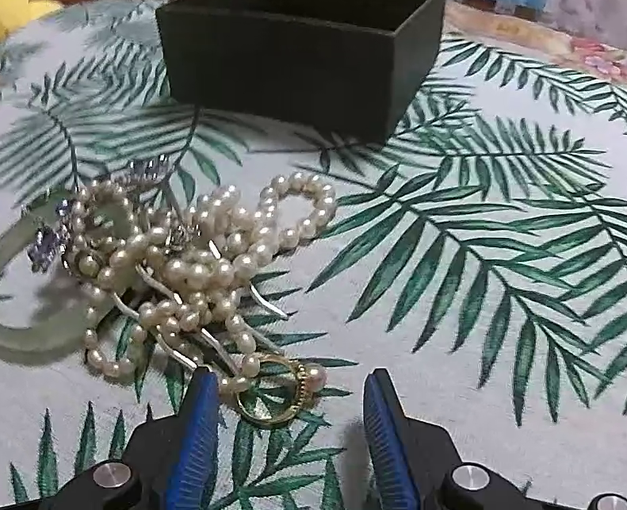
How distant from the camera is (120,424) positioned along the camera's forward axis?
0.13 m

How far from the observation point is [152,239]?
0.489 ft

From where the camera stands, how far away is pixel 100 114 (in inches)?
10.08

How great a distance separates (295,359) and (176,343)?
0.04 m

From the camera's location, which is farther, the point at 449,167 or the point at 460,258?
the point at 449,167

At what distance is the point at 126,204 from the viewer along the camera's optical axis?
15.9cm

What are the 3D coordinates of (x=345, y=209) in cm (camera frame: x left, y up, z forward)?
(-1.3, 1.8, 19.5)

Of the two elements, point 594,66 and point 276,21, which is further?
point 594,66

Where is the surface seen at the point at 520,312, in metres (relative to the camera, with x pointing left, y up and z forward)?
(-0.072, -0.020, 0.159)

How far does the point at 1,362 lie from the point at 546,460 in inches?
7.04

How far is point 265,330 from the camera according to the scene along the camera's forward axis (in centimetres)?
15.5

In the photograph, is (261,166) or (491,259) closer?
(491,259)

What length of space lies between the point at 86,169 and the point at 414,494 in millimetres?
209

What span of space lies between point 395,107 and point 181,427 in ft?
0.59

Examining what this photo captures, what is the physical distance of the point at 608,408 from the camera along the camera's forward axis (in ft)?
0.43

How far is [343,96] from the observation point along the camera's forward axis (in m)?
0.22

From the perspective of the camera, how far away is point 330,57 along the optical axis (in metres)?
0.20

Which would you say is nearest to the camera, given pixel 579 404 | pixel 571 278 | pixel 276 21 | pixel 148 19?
pixel 579 404

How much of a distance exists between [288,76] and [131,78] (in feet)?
0.43

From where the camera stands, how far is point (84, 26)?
38.1 centimetres

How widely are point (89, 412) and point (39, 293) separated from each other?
0.06m

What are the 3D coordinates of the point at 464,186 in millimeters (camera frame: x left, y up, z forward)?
(-66, 30, 207)

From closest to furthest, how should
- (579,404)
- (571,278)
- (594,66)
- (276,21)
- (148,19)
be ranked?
(579,404) < (571,278) < (276,21) < (148,19) < (594,66)
